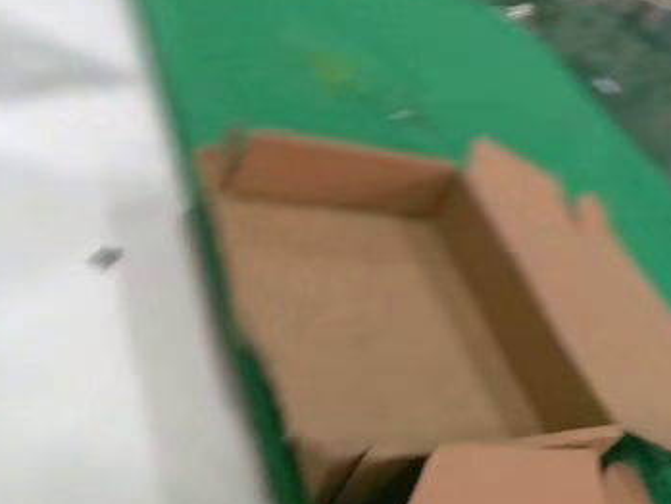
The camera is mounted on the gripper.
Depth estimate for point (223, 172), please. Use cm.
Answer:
51.9 cm
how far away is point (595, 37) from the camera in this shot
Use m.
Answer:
4.146 m
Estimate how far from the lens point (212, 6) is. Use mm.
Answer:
728 mm
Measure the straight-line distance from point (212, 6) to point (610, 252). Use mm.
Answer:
443 mm
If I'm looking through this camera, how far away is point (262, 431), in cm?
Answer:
40.7 cm
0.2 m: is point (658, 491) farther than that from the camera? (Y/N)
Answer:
Y
